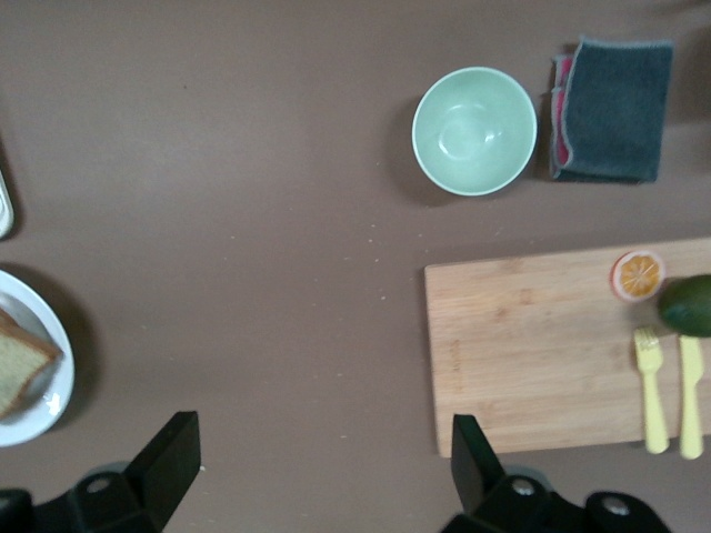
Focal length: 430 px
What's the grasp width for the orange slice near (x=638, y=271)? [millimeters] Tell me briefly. To fit around the orange slice near (x=638, y=271), the fingers should spread 58 millimeters.
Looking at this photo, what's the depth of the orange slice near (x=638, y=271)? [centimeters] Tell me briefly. Seen from the camera, the orange slice near (x=638, y=271) lies at a depth of 46.7 centimeters.
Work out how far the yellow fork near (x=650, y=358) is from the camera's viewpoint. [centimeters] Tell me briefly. The depth of the yellow fork near (x=650, y=358) is 47.8 centimeters.
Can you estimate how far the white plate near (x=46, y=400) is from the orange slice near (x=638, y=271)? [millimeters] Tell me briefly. From the orange slice near (x=638, y=271) to the white plate near (x=46, y=400) it is 701 millimeters.
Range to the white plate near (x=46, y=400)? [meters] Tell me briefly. The white plate near (x=46, y=400) appears at a camera distance of 0.512 meters.
